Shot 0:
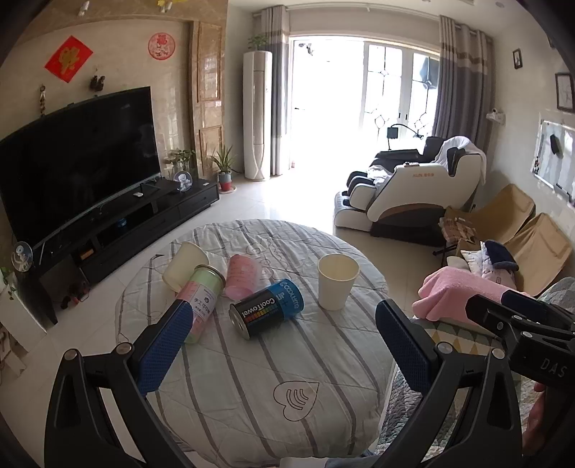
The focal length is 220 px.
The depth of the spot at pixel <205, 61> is 169 centimetres.
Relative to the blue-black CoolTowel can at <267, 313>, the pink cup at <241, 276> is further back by 6 centimetres.
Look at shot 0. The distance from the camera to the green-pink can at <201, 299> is 33 centimetres.
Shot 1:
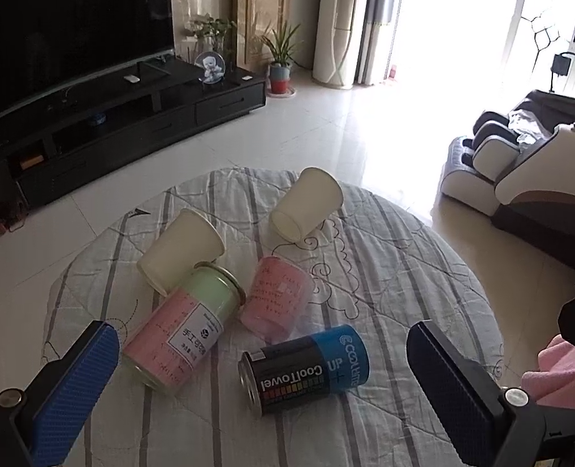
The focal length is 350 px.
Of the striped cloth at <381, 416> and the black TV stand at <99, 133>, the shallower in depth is the striped cloth.
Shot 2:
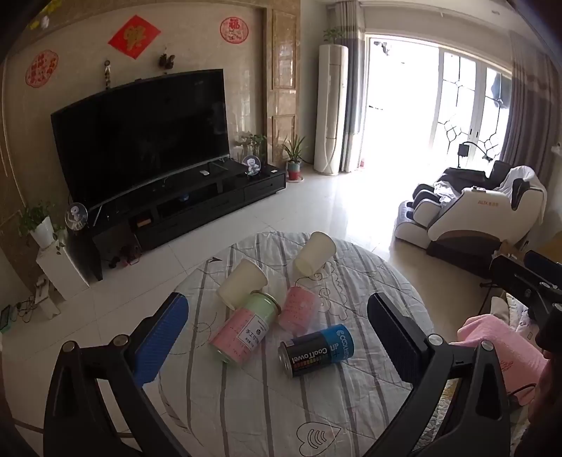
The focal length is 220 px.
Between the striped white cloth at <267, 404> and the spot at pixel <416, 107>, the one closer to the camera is the striped white cloth at <267, 404>.
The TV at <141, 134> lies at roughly 127 centimetres from the camera.
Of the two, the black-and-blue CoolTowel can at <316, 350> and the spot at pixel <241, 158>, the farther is the spot at pixel <241, 158>.
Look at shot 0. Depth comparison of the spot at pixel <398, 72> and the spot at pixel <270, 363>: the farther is the spot at pixel <398, 72>.
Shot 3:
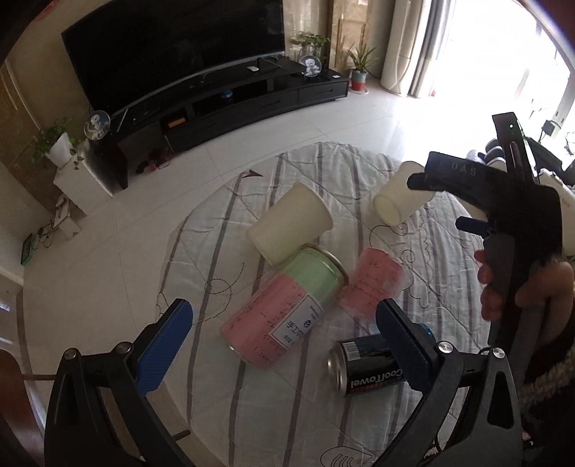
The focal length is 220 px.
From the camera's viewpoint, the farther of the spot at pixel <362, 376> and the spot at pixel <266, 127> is the spot at pixel <266, 127>.
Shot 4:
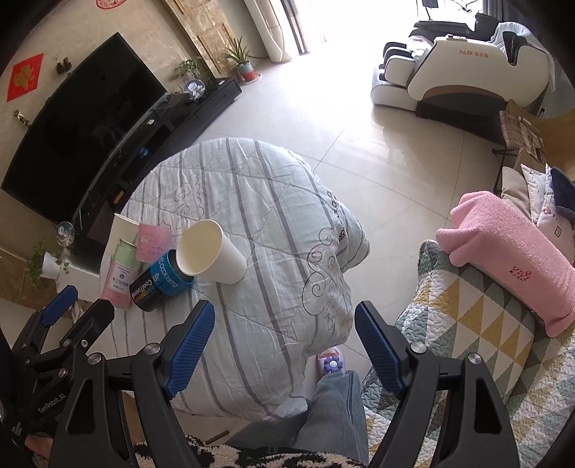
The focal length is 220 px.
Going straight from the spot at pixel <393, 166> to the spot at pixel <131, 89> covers 198 centimetres.
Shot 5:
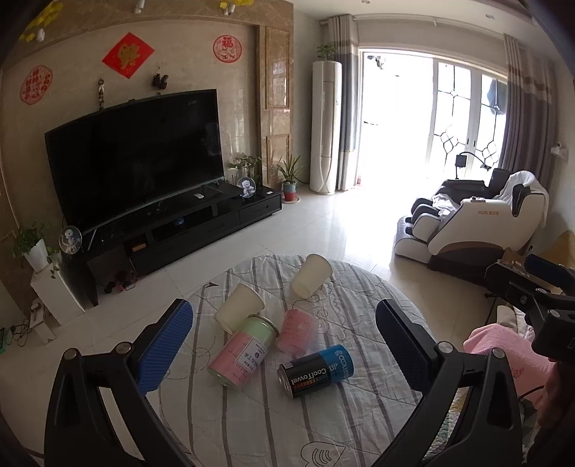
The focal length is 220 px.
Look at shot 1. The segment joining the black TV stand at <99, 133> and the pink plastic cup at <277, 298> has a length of 155 centimetres.
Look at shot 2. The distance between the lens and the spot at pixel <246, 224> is 186 centimetres.
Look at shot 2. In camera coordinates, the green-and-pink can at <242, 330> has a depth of 31 centimetres.
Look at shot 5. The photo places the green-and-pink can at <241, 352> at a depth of 31 centimetres.
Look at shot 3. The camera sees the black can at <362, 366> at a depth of 17 centimetres.
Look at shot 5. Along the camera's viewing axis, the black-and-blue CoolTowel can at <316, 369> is 29 centimetres out.
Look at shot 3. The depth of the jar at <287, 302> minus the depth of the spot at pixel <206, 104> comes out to -111 centimetres.
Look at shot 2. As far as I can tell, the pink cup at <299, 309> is 35 centimetres from the camera.
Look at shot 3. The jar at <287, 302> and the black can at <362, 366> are 10 centimetres apart.
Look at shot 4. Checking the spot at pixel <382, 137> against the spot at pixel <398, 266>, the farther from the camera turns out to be the spot at pixel <382, 137>.
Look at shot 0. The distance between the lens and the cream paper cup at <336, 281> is 34 centimetres.
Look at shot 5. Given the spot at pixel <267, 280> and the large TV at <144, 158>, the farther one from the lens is the large TV at <144, 158>.
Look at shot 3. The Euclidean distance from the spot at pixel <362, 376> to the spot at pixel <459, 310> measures 20 centimetres.
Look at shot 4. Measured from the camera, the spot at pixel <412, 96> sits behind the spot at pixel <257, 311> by 72 centimetres.
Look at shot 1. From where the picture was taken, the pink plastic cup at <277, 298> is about 34 centimetres away.
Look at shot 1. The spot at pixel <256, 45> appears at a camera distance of 221 centimetres.
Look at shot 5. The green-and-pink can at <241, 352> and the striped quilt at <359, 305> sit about 28 centimetres from each other.
